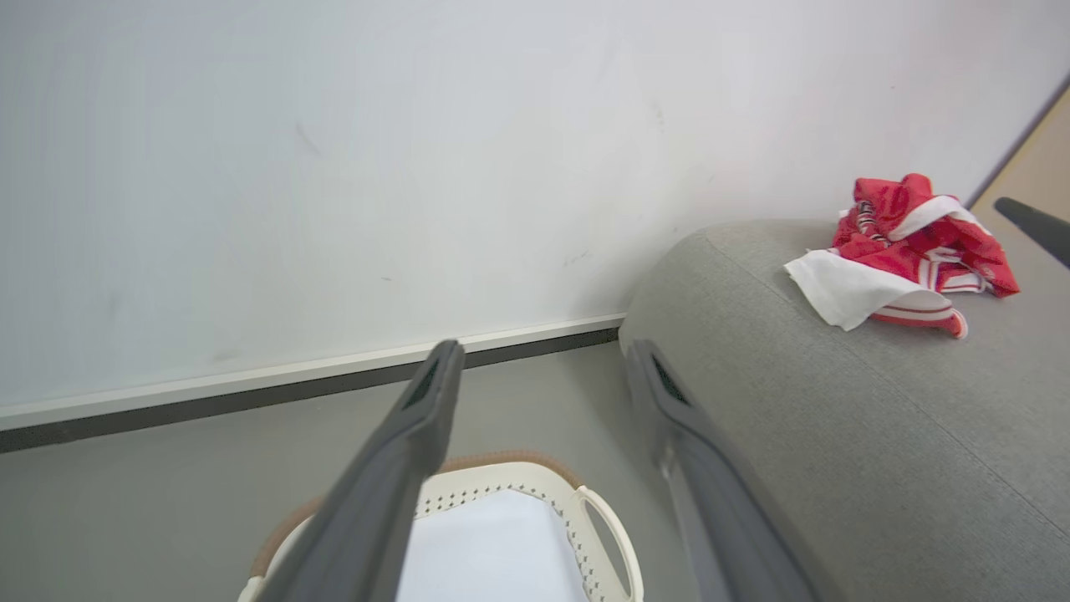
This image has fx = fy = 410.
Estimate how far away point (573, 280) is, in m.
0.69
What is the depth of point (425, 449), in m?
0.08
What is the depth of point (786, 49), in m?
0.57
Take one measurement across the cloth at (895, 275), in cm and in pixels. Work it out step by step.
Actual span ~ 15.8 cm
Endpoints: (841, 327), (966, 209)
Span in the image = sqrt((966 - 841)**2 + (327 - 209)**2) = 172 px
